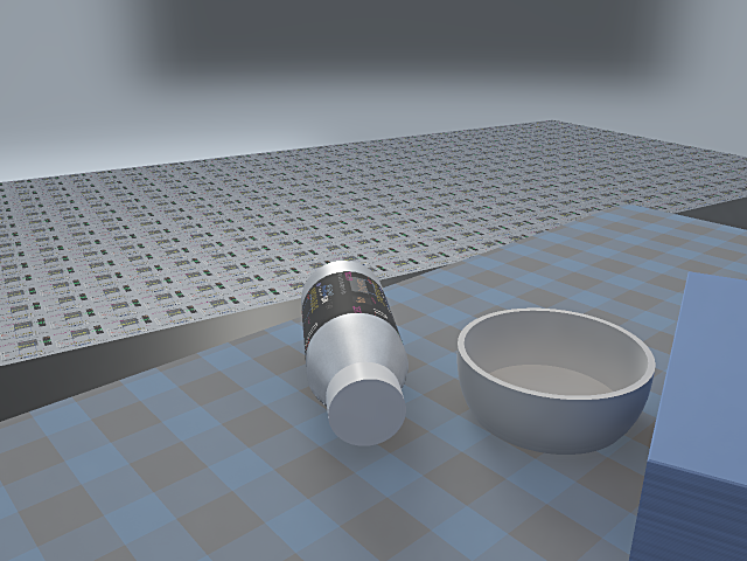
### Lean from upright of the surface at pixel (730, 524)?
0°

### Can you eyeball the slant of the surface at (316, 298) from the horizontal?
43°

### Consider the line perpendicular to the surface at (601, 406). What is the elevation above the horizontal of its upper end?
1°

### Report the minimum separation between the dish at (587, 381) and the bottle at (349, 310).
2cm

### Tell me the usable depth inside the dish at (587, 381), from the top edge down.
3cm

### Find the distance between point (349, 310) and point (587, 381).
12cm

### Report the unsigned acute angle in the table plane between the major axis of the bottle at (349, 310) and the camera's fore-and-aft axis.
7°

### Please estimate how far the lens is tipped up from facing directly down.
68°

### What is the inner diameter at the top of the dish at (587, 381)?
8cm

